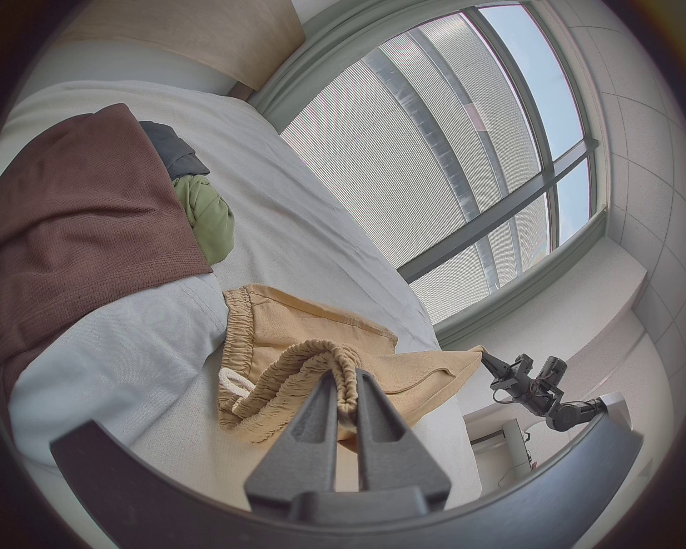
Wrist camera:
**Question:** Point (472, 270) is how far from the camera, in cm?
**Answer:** Point (472, 270) sits about 141.6 cm away.

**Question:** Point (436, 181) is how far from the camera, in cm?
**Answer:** Point (436, 181) sits about 111.0 cm away.

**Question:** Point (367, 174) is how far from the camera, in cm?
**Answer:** Point (367, 174) sits about 108.8 cm away.

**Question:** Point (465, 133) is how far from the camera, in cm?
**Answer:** Point (465, 133) sits about 89.9 cm away.

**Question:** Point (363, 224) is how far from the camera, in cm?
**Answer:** Point (363, 224) sits about 129.8 cm away.

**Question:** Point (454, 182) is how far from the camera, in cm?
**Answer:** Point (454, 182) sits about 110.7 cm away.

